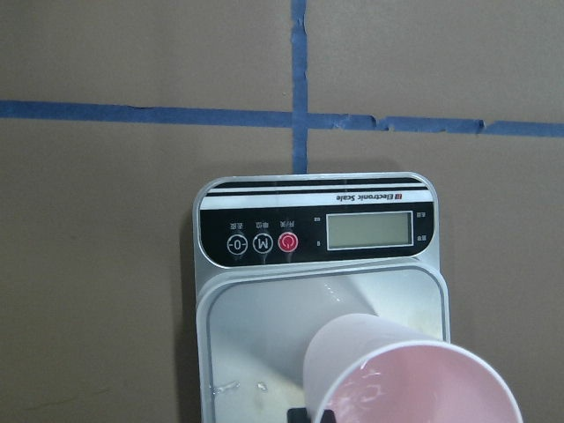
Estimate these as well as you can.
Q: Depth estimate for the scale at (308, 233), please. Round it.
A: 24 centimeters.
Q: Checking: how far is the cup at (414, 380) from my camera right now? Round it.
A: 21 centimeters.
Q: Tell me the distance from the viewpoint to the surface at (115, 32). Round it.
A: 24 centimeters.
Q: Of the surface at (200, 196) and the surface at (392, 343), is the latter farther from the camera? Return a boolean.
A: False
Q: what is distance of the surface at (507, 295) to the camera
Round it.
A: 28 centimeters.
